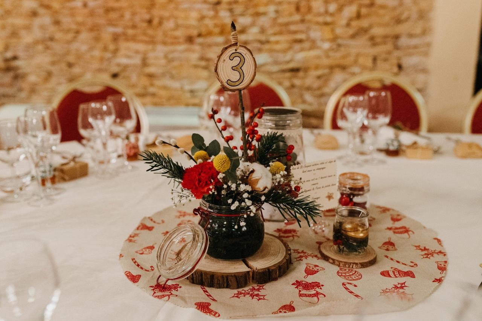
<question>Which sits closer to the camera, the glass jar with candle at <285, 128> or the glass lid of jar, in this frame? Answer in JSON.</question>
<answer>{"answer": "glass lid of jar"}</answer>
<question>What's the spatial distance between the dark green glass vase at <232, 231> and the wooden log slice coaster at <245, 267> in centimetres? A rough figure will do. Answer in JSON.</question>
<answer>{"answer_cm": 6}</answer>
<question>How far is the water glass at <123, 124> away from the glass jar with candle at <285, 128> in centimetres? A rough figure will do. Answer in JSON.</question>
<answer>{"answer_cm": 55}</answer>
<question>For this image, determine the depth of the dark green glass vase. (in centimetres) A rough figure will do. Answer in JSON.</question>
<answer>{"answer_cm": 99}</answer>
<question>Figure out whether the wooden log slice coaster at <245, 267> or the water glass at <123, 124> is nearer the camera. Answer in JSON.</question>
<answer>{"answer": "wooden log slice coaster"}</answer>
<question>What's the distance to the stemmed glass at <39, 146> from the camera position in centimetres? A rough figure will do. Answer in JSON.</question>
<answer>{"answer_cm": 133}</answer>
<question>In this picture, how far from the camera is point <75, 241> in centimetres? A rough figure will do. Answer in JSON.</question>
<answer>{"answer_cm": 112}</answer>
